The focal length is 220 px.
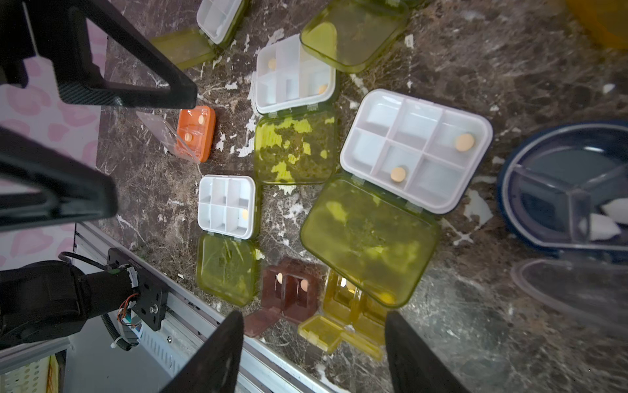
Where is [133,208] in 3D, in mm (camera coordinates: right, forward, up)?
(-329, 406, -19)

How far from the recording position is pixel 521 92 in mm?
147

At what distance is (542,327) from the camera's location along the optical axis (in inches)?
5.52

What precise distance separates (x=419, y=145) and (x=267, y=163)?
157 millimetres

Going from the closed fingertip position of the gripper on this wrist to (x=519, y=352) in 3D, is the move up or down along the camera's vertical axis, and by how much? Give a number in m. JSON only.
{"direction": "down", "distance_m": 0.046}

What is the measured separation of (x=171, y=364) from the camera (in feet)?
1.07

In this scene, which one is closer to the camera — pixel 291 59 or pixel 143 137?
pixel 291 59

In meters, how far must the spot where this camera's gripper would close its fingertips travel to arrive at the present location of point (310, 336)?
0.07

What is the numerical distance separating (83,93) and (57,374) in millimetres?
815

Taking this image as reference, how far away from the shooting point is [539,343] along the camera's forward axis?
0.462 feet

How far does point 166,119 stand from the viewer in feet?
1.17

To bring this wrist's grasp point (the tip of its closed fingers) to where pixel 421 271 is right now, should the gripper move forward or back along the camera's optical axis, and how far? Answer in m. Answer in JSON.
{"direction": "forward", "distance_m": 0.069}

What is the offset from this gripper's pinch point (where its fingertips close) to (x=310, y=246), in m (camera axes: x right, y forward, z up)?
(-0.001, 0.110, 0.008)

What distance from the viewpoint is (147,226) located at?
0.38m

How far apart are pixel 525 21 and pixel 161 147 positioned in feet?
1.47

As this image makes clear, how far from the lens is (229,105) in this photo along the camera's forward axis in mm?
284

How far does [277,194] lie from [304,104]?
9.2 centimetres

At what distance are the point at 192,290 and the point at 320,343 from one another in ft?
0.80

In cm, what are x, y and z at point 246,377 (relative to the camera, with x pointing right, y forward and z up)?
(-7.7, 26.3, -20.1)

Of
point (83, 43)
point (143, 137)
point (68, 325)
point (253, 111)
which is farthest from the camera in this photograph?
point (143, 137)

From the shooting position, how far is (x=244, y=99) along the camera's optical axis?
0.27 meters

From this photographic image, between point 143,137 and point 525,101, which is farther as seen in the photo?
point 143,137

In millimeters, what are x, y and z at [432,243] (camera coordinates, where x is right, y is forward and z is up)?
(93, 169, -33)

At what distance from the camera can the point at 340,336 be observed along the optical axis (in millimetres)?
165

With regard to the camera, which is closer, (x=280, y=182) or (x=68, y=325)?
(x=280, y=182)

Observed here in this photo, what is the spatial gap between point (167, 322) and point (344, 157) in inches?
14.26

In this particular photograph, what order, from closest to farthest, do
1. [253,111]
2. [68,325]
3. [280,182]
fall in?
[280,182]
[253,111]
[68,325]
